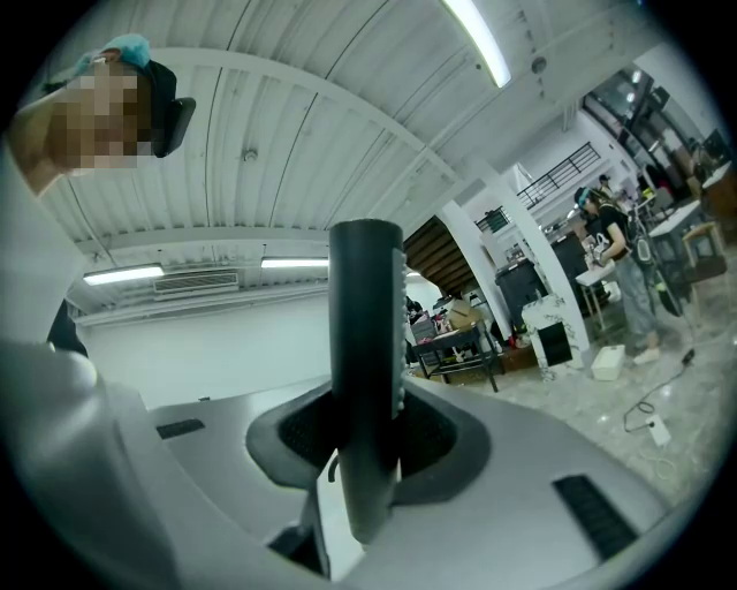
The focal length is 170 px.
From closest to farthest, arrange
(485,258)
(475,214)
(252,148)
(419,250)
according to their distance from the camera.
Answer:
1. (252,148)
2. (485,258)
3. (419,250)
4. (475,214)

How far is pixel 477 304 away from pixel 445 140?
253.9 centimetres

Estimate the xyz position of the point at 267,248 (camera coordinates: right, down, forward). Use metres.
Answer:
(-1.460, -0.621, 2.204)

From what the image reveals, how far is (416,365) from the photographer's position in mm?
3174

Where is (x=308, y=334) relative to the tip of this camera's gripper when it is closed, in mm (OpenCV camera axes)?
(-1212, 769, 3087)

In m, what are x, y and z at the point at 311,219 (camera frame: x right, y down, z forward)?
(-0.769, -0.940, 2.080)

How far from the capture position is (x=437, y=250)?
135.80 inches

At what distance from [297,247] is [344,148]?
157.1 cm

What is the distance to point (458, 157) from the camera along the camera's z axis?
1.812 metres

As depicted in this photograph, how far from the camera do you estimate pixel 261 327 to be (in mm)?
2756

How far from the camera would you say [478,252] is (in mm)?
2741

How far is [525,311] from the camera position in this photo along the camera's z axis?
1412 millimetres

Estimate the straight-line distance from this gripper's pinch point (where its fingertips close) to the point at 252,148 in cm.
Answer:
178.0

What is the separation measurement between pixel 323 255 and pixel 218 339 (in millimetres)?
2306

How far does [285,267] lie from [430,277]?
3141mm

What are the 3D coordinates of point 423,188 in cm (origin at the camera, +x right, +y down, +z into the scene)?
(75.3, -150.3, 223.7)

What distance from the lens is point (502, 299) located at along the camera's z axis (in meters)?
2.460

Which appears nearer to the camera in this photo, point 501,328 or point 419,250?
point 501,328

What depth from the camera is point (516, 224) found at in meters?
1.630

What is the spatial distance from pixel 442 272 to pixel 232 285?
4096 millimetres

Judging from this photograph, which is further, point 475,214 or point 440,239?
point 475,214

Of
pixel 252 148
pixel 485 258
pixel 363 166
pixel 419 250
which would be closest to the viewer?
pixel 252 148

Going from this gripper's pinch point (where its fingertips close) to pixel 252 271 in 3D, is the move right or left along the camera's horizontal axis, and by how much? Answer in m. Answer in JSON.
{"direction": "left", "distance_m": 1.934}

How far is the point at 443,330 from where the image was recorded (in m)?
2.459

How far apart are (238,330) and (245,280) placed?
0.865 meters

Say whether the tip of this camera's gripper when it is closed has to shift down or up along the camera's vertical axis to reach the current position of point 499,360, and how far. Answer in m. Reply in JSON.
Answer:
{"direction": "down", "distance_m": 0.846}

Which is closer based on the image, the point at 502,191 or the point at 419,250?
the point at 502,191
